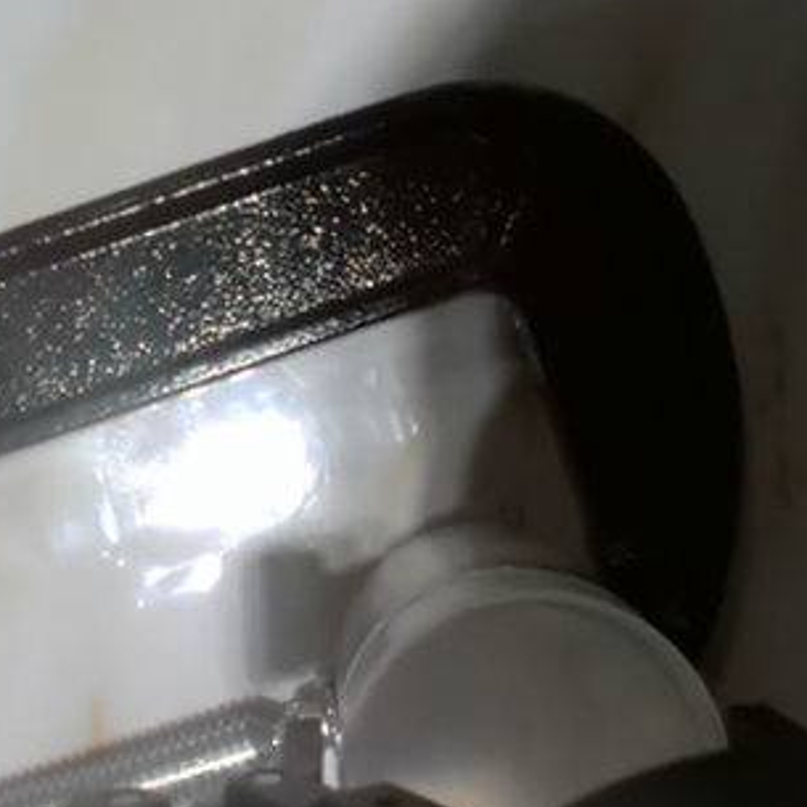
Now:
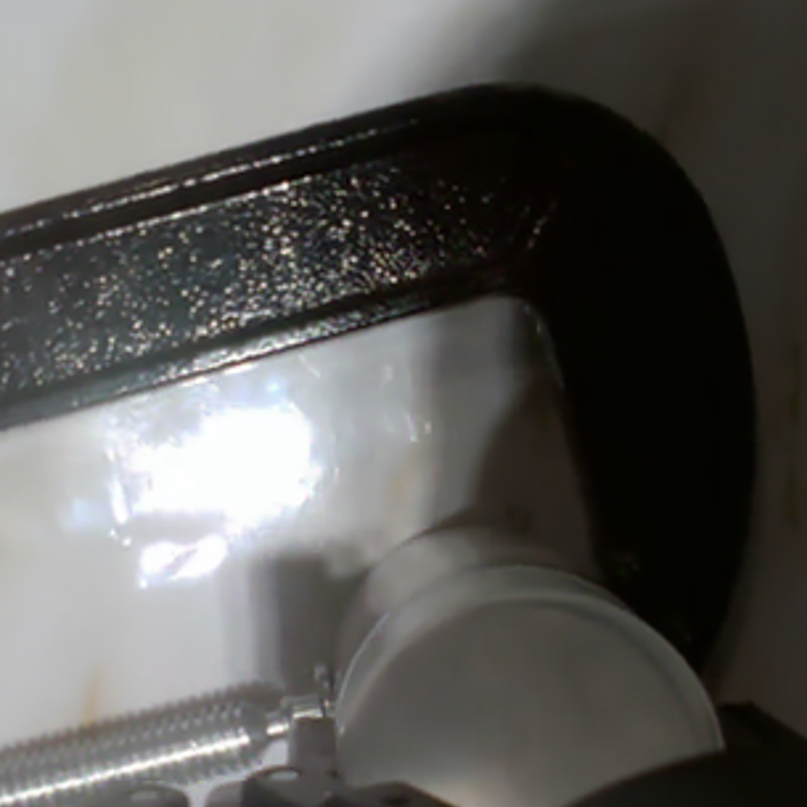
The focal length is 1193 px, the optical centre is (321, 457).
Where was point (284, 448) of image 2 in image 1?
[274, 455]
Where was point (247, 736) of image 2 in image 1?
[253, 750]
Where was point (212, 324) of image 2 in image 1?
[192, 339]
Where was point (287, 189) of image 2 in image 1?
[257, 200]
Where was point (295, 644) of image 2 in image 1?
[296, 653]
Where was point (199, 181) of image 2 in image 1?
[169, 198]
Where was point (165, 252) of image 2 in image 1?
[139, 271]
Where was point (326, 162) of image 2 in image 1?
[295, 171]
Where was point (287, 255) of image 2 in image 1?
[261, 266]
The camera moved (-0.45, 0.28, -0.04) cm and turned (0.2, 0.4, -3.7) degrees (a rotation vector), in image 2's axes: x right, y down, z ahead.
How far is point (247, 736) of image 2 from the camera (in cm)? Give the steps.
Match in image 1: (253, 750)
Lens distortion: small
Corrected for the turn = (253, 750) rotated by (-0.2, -0.4, 3.7) degrees = (226, 749)
Shift in x = 226 − 247 = -21 px
Pixels from centre = 226 − 321 = -95 px
Depth = (focal length × move right − pixels from centre × move ahead) / shift = (1193 × (-0.45) − (-95) × (-0.04)) / (-21) = (-536.85 − 3.8) / (-21) = -540.65 / (-21) = 25.7 cm
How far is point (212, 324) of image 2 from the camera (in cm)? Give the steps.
Match in image 1: (192, 339)
Lens distortion: small
Corrected for the turn = (192, 339) rotated by (-0.2, -0.4, 3.7) degrees = (191, 335)
Shift in x = 191 − 212 = -21 px
Pixels from centre = 191 − 321 = -130 px
Depth = (focal length × move right − pixels from centre × move ahead) / shift = (1193 × (-0.45) − (-130) × (-0.04)) / (-21) = (-536.85 − 5.2) / (-21) = -542.05 / (-21) = 25.8 cm
